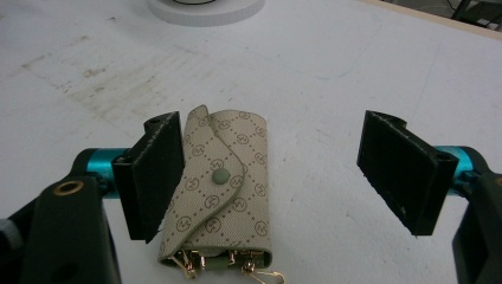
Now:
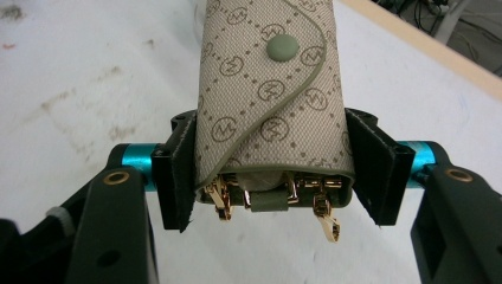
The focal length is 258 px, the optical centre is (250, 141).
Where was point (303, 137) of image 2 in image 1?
moved
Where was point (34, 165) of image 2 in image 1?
[20, 100]
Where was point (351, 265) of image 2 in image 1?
[299, 124]
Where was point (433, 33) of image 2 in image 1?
hidden
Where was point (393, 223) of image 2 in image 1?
on the gripper
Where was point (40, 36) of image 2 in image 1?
[16, 26]
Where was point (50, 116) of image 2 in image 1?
[30, 71]
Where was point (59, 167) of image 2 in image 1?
[42, 99]
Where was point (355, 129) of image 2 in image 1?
on the gripper
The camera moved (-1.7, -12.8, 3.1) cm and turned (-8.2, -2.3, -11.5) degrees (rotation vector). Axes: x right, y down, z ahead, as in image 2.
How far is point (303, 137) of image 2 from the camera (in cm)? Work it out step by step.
In image 1: it moved, so can't triangulate
Depth by eye ≈ 8.8 cm
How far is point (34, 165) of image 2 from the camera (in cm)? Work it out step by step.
In image 1: (20, 100)
Lens distortion: small
Without the rotation = (20, 100) rotated by (8.2, 2.3, 11.5) degrees = (44, 18)
Disparity in y = 18 - 165 = -147 px
Pixels from centre = 18 - 141 = -123 px
Depth = (focal length · move down - pixels from centre · move ahead) / disparity = (258 · (-12.8) - (-123) · 3.1) / (-147) = (-3302.4 - (-381.3)) / (-147) = -2921.1 / (-147) = 19.9 cm
